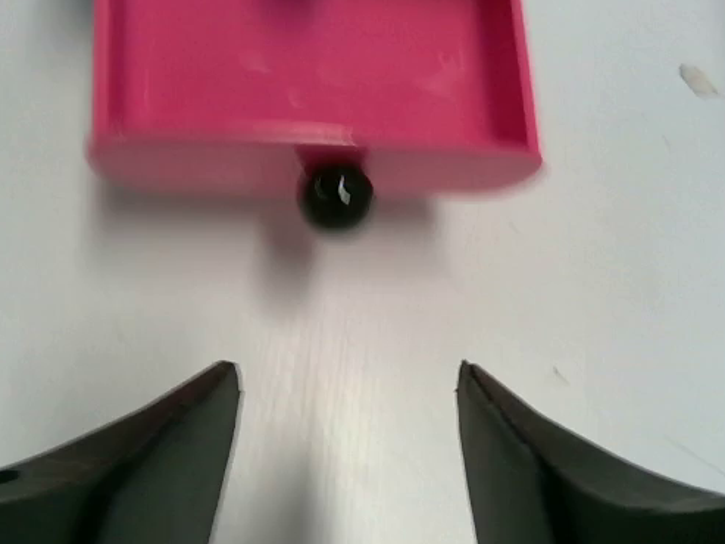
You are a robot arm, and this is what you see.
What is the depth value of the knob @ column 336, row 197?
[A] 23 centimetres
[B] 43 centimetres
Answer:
A
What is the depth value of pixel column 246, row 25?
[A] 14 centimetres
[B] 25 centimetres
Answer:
B
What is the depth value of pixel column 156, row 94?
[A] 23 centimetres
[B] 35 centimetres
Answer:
A
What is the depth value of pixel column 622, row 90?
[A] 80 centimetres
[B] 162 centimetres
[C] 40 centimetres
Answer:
C
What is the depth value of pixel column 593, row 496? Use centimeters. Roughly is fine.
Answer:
6 centimetres
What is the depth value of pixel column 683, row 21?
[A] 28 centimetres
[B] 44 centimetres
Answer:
B
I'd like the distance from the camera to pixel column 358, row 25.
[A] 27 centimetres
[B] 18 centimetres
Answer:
A
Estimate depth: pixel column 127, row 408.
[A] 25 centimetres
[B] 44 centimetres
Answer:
A
